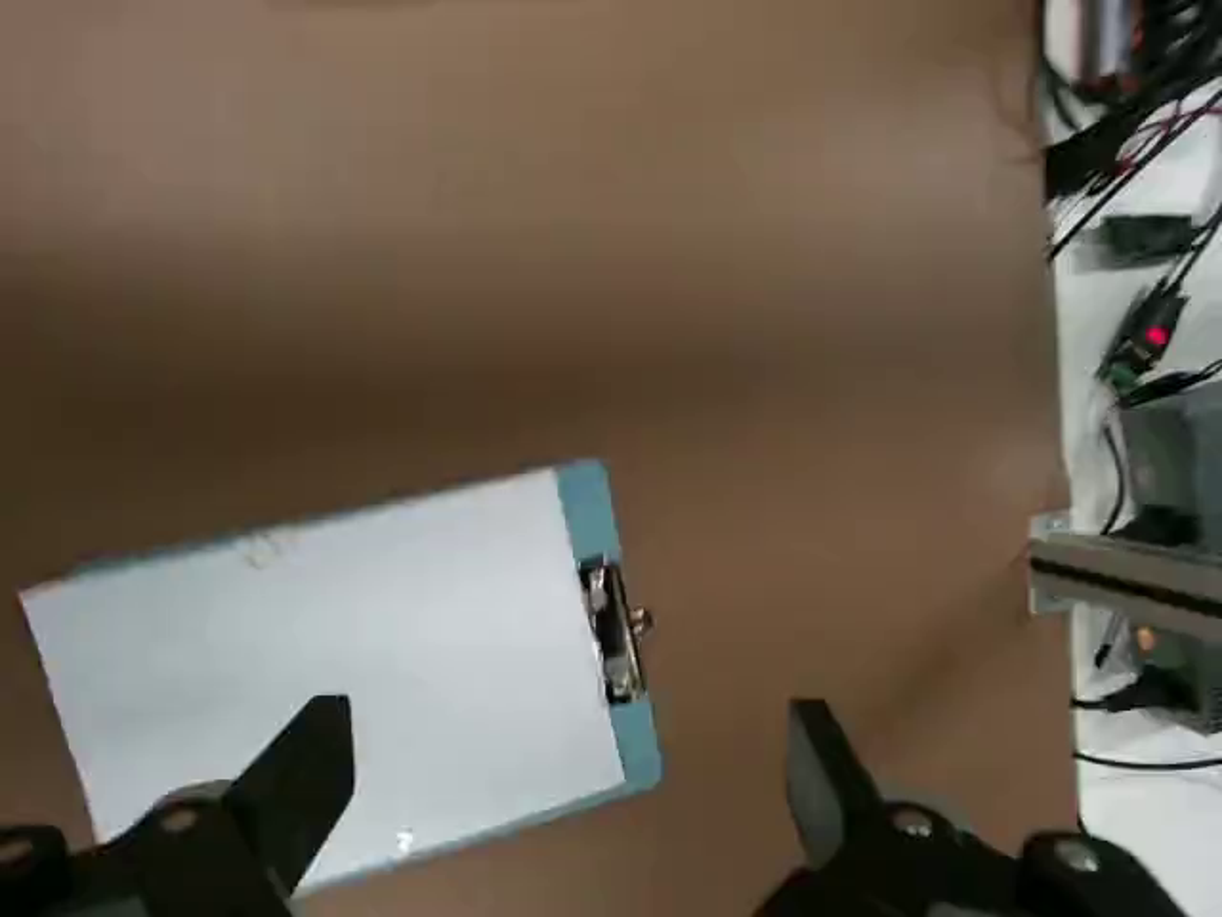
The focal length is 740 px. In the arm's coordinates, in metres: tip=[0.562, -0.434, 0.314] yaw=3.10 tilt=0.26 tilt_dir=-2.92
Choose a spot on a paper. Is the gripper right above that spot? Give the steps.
Paper: pixel (430, 610)
Spot straight below the gripper: (484, 521)
Error right in the picture ≈ -0.034 m
Error up in the picture ≈ -0.053 m
Picture right, in the arm's axes = (cos(yaw), sin(yaw)) = (cos(3.10), sin(3.10)) = (-0.999, 0.042)
Picture up, in the arm's axes = (-sin(yaw), cos(yaw)) = (-0.042, -0.999)
Move = error right × picture right + error up × picture up = -0.034 × (-0.999, 0.042) + (-0.053) × (-0.042, -0.999) = (0.036, 0.052) m
Target = tip + move = (0.562, -0.434) + (0.036, 0.052) = (0.598, -0.382) m
Length of the move = √(0.036² + 0.052²) = 0.063 m
Lined up (within 0.02 m)? 0.063 ≥ 0.02, so no
